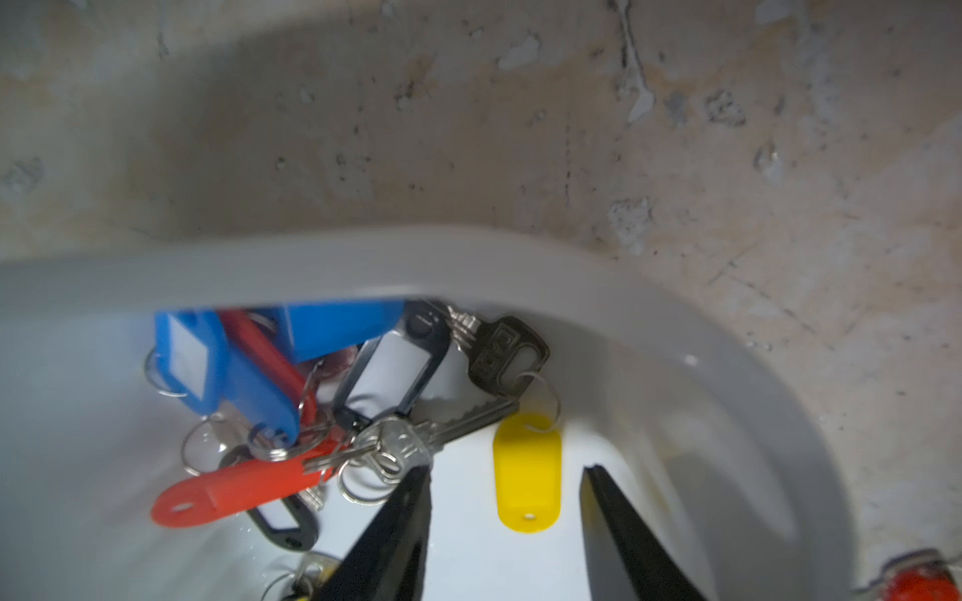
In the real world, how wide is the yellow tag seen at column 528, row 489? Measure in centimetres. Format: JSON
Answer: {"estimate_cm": 2.2}
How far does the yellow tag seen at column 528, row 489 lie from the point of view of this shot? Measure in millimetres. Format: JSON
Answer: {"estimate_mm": 110}
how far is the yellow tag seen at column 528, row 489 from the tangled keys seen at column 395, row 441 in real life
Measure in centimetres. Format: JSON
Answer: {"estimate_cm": 4.6}
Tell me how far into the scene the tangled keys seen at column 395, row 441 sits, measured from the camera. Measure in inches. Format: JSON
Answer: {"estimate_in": 4.4}
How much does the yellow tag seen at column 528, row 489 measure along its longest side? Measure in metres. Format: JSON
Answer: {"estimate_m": 0.040}
